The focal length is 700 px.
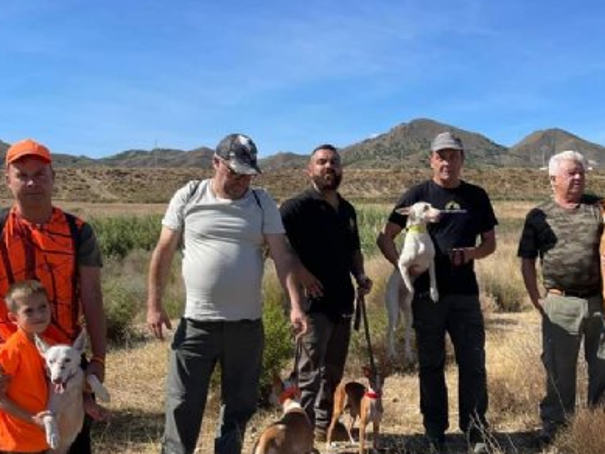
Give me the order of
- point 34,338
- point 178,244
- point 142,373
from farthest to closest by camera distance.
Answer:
point 142,373
point 178,244
point 34,338

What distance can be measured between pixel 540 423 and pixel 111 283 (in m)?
7.52

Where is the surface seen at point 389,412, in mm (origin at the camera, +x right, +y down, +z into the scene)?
(803, 1714, 6355)

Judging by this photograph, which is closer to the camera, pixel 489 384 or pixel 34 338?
pixel 34 338

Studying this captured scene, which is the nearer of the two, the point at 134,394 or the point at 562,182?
the point at 562,182

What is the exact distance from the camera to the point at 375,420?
16.2 feet

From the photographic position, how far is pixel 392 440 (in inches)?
219

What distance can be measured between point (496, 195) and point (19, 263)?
64647 millimetres

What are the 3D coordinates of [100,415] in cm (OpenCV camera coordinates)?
(-102, 96, 353)

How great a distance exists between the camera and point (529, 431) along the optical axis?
223 inches

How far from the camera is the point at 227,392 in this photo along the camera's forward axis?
447 cm

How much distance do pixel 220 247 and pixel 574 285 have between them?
8.26 ft

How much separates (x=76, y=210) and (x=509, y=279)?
32.7 m

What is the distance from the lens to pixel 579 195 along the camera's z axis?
490cm

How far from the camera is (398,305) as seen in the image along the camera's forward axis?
202 inches

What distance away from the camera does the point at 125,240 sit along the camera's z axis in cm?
2082

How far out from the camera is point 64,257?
11.8 feet

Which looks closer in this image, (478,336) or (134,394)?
(478,336)

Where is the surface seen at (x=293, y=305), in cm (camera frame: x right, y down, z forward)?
(-6, 48, 428)

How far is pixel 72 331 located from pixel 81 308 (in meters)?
0.28

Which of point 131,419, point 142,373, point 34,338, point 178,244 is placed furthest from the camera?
point 142,373

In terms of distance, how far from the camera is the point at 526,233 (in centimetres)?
506

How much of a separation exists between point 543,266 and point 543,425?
1.30m
